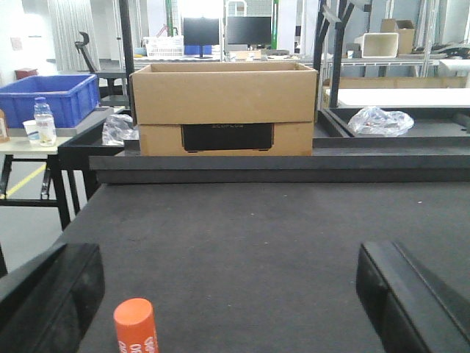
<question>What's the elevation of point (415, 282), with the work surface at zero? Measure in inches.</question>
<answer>Point (415, 282) is 13 inches above the work surface.</answer>
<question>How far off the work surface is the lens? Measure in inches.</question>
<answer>The lens's height over the work surface is 15 inches.</answer>
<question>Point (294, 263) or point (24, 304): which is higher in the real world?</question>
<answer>Of point (294, 263) and point (24, 304), point (24, 304) is higher.</answer>
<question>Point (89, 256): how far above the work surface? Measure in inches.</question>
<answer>Relative to the work surface, the height of point (89, 256) is 13 inches.</answer>
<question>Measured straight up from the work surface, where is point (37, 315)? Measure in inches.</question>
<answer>Point (37, 315) is 13 inches above the work surface.</answer>
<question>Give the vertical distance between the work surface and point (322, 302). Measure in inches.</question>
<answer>Point (322, 302) is 0 inches above the work surface.</answer>
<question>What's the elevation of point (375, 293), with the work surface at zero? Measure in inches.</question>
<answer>Point (375, 293) is 13 inches above the work surface.</answer>
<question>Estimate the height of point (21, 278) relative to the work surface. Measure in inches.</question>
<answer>Measured up from the work surface, point (21, 278) is at 13 inches.</answer>
